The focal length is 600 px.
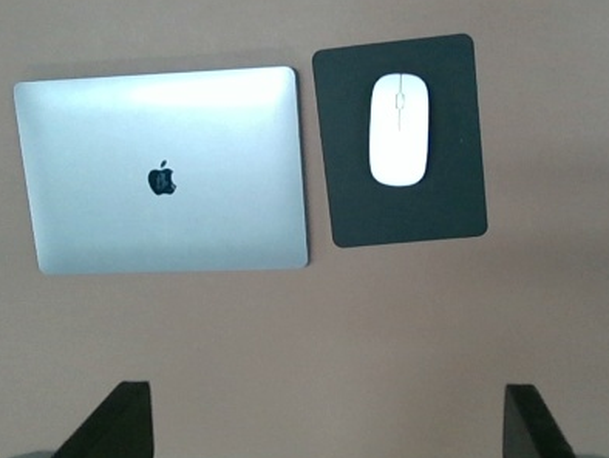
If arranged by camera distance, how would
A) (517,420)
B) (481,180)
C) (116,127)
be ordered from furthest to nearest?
(116,127) → (481,180) → (517,420)

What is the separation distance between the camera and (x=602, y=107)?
0.570m

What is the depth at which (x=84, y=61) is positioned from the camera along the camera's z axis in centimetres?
64.5

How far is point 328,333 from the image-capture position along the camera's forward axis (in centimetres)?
66.9

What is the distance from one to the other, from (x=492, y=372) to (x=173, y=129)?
1.411 feet

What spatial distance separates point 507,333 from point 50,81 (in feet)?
1.827

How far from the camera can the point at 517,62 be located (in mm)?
574

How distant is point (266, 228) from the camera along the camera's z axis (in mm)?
645

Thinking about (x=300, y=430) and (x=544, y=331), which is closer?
(x=544, y=331)

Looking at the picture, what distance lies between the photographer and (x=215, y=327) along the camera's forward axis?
688mm

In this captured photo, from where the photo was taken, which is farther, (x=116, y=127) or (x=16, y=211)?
(x=16, y=211)

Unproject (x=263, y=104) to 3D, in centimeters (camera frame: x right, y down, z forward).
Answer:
(-4.1, -12.8, 61.4)

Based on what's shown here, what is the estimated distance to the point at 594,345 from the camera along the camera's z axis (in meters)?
0.625

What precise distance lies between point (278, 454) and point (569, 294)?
0.373 meters

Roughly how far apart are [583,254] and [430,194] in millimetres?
174

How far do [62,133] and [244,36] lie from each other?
0.733 feet

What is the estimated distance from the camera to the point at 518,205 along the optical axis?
60.5 centimetres

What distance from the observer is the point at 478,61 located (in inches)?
22.82

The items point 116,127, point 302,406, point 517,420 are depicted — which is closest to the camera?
point 517,420

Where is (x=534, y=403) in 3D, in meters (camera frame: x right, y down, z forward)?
(0.053, 0.040, 0.137)

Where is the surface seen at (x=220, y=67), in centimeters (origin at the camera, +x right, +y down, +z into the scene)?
(-8.6, -16.8, 62.2)

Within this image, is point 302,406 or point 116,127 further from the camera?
point 302,406

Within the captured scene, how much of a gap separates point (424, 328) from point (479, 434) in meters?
0.138
